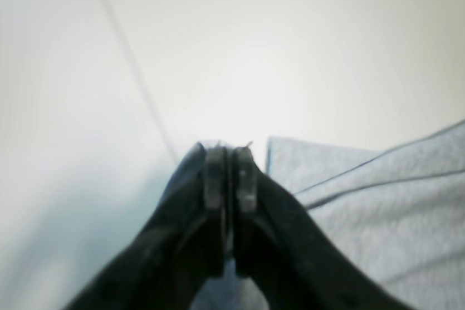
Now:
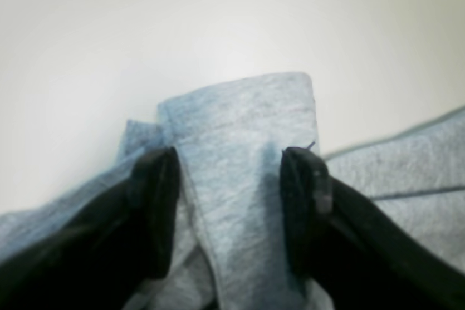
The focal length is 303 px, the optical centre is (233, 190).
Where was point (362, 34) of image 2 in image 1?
[389, 69]
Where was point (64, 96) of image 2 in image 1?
[226, 122]
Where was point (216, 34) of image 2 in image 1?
[301, 79]
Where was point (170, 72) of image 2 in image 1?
[278, 104]
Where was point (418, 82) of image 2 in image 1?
[430, 96]
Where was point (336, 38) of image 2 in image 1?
[372, 73]
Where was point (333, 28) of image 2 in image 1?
[370, 67]
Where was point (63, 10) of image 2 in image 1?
[220, 76]
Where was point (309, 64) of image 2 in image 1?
[357, 92]
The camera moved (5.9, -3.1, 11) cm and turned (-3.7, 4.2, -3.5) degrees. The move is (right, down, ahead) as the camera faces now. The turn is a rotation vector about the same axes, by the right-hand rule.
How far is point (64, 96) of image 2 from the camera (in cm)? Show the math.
In image 1: (226, 122)
Lens distortion: small
With the camera's turn undone = (226, 122) rotated by (3.7, -4.2, 3.5) degrees = (208, 100)
Parallax in x = 208 − 64 = 144 px
Pixels from centre = 208 − 233 = -25 px
Depth = (focal length × move right − pixels from centre × move ahead) / parallax = (303 × 5.9 − (-25) × 11) / 144 = (1787.7 − (-275)) / 144 = 2062.7 / 144 = 14.3 cm
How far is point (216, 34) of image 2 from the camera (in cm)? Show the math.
In image 1: (301, 79)
Lens distortion: small
With the camera's turn undone = (301, 79) rotated by (3.7, -4.2, 3.5) degrees = (287, 62)
Parallax in x = 287 − 216 = 71 px
Pixels from centre = 287 − 233 = 54 px
Depth = (focal length × move right − pixels from centre × move ahead) / parallax = (303 × 5.9 − 54 × 11) / 71 = (1787.7 − 594) / 71 = 1193.7 / 71 = 16.8 cm
